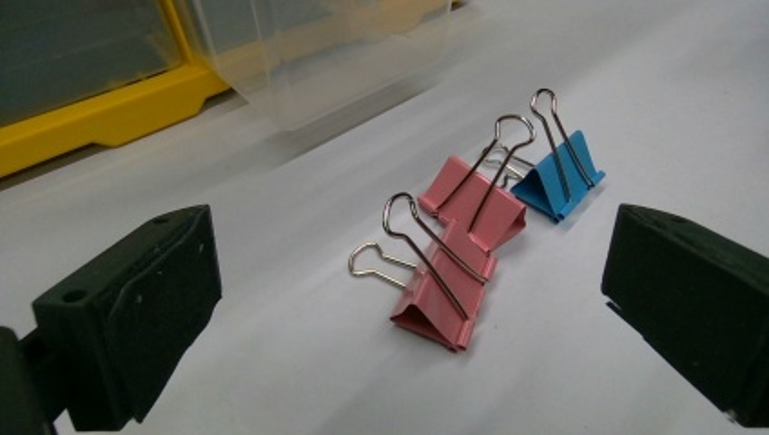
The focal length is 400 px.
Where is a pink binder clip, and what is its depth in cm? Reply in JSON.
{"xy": [439, 303], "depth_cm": 13.6}
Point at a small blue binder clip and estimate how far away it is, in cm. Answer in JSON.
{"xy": [559, 180], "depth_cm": 17.8}
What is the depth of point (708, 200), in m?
0.188
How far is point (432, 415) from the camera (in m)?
0.124
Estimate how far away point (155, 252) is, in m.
0.069
